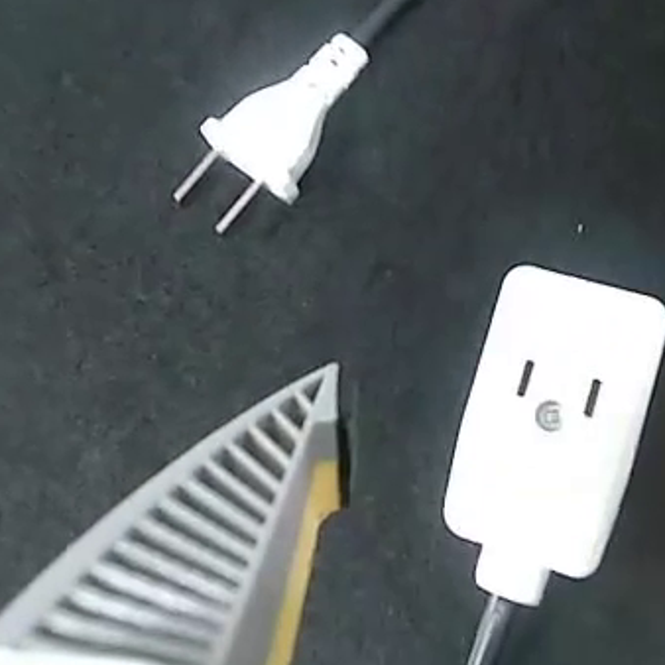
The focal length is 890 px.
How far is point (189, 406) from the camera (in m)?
0.196
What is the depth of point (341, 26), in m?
0.216
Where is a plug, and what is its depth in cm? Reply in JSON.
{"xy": [573, 349], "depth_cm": 15.6}
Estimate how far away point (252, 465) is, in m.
0.106
